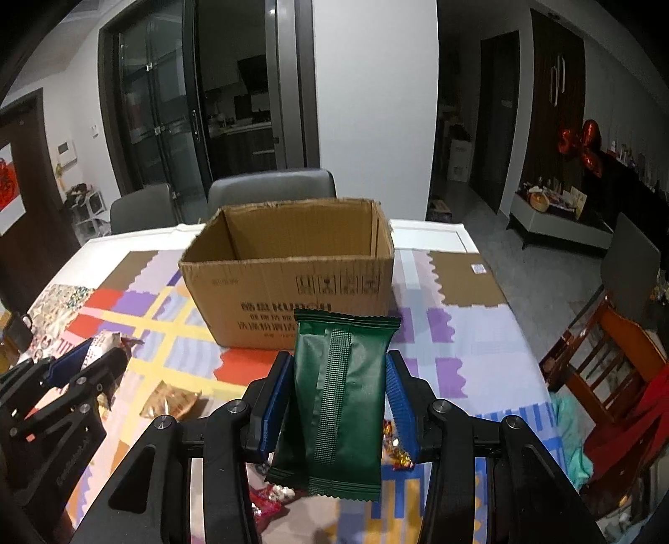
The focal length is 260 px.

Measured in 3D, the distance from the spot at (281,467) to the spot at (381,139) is 136 centimeters.
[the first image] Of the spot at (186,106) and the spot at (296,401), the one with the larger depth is the spot at (186,106).
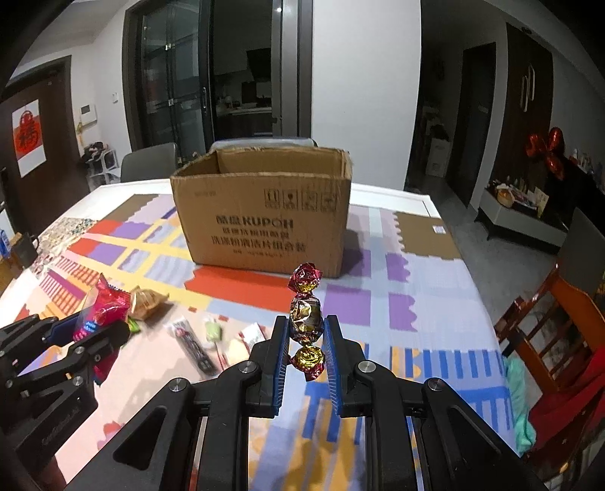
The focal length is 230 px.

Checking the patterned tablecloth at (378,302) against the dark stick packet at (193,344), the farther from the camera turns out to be the patterned tablecloth.
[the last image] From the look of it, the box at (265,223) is 28 centimeters from the camera.
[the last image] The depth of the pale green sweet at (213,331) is 26 centimeters.
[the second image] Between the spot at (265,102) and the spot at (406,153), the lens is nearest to the spot at (406,153).
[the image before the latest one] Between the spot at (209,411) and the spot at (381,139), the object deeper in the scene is the spot at (381,139).
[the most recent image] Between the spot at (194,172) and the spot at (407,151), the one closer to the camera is the spot at (194,172).
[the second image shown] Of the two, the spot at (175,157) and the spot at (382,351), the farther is the spot at (175,157).
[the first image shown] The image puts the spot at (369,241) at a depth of 39 centimeters.
